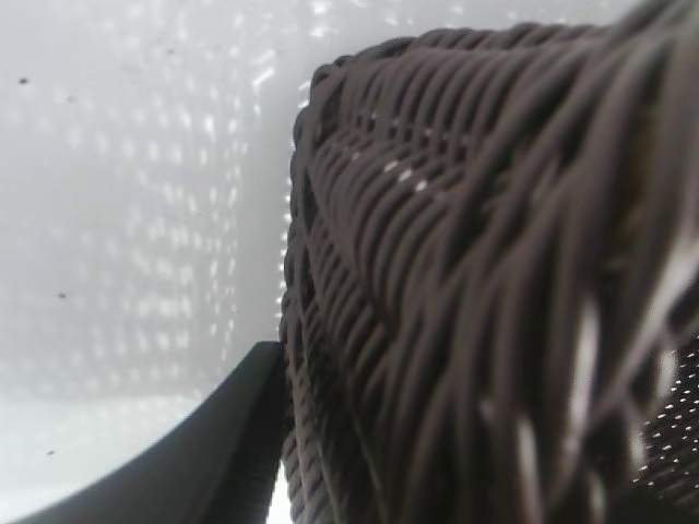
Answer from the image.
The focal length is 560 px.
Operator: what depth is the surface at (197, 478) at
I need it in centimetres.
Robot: 7.0 cm.
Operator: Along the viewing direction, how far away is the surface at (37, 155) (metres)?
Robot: 0.147 m.
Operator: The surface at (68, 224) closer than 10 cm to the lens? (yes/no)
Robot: No.
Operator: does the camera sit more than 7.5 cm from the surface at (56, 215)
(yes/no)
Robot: Yes.
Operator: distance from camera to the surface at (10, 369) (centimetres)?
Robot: 17.0 cm.
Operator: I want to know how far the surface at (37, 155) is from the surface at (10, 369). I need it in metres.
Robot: 0.068 m.
